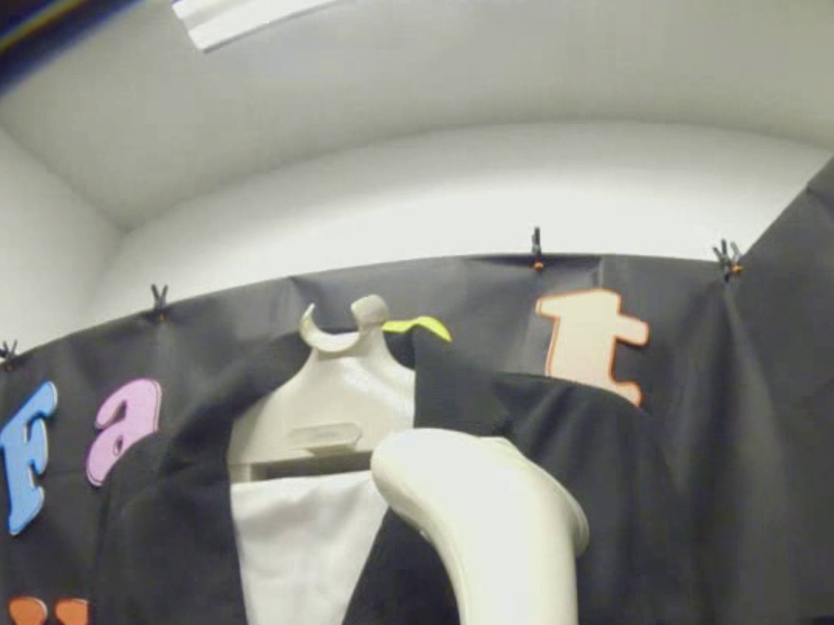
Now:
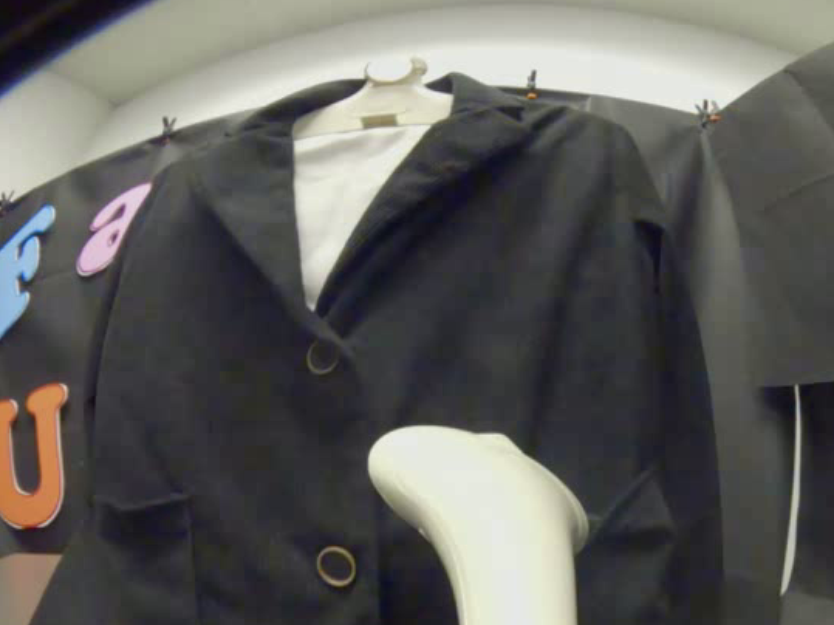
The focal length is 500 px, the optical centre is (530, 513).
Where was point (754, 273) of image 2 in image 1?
[794, 478]
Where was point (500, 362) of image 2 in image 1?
out of view
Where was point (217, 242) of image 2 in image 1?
out of view
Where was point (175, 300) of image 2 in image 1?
out of view
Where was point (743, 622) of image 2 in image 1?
out of view
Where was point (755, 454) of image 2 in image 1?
out of view
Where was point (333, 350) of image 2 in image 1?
out of view
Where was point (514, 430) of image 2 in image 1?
out of view
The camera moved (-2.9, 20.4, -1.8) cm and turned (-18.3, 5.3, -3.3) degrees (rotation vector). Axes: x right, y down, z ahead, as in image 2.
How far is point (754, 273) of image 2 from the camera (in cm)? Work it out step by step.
In image 1: (794, 478)
Lens distortion: too large to triangulate
Estimated depth ≈ 67.0 cm
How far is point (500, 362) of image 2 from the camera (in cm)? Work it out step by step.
In image 1: out of view, so can't triangulate
Estimated depth ≈ 26.4 cm
